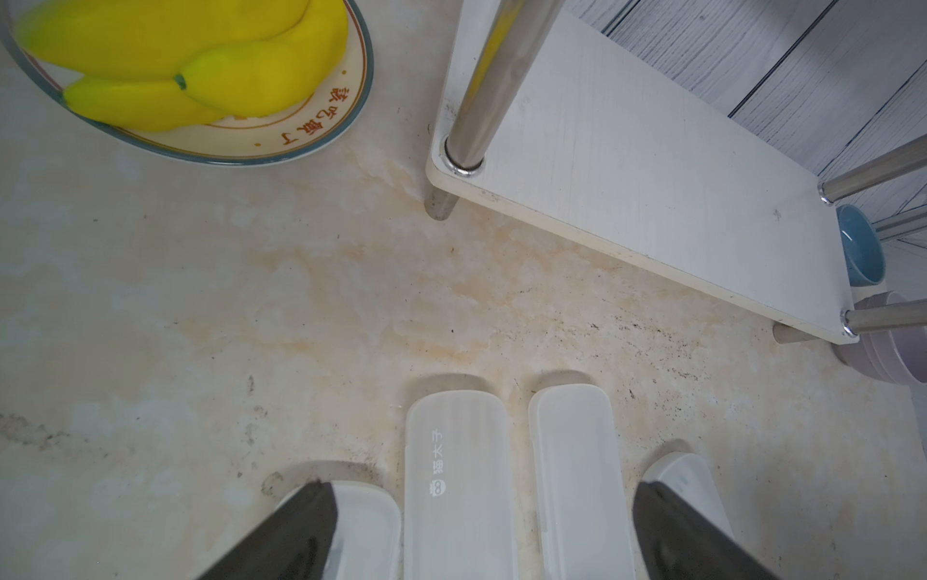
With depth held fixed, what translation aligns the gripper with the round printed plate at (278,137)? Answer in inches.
Left 5.2 in and up 3.3 in.

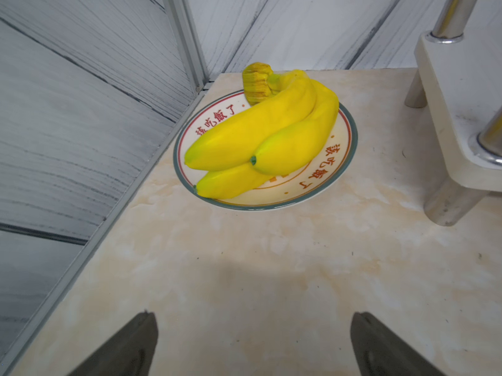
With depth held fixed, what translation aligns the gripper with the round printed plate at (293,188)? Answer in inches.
Right 1.7 in and up 0.3 in.

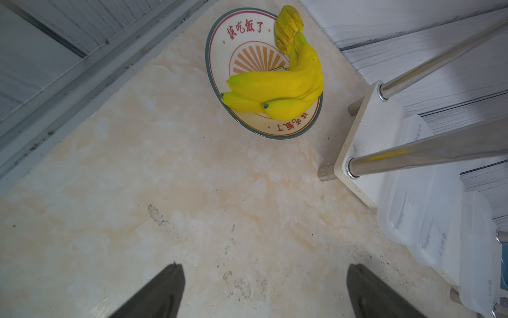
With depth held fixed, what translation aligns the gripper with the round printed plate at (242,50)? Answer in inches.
Left 1.1 in and up 4.6 in.

